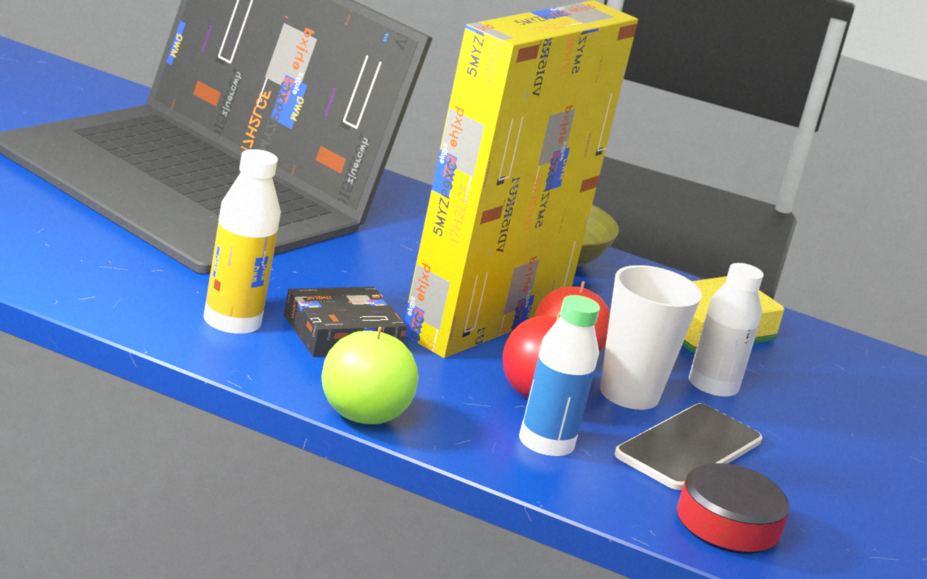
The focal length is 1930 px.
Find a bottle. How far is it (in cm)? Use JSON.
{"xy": [728, 333], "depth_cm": 172.2}
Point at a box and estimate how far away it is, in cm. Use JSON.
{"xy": [339, 315], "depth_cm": 167.8}
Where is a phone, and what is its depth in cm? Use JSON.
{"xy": [687, 444], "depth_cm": 163.6}
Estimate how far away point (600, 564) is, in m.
1.507
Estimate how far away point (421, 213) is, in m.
1.987
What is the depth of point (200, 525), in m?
3.011
